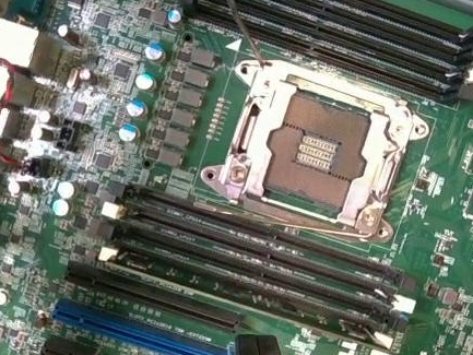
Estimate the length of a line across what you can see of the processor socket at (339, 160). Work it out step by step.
Physical span ≈ 8.4 cm
Endpoints: (238, 125), (395, 180)
Span in the image = √((395 − 238)² + (180 − 125)²) = 166 px
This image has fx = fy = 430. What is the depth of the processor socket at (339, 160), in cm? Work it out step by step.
Distance from the camera = focal length × physical span ÷ span in the image = 430 × 8.4 ÷ 166 = 21.8 cm
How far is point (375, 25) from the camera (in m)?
0.21
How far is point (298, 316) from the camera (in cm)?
21.6
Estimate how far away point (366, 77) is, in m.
0.22
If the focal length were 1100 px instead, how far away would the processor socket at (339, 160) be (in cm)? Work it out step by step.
Distance from the camera = focal length × physical span ÷ span in the image = 1100 × 8.4 ÷ 166 = 55.7 cm
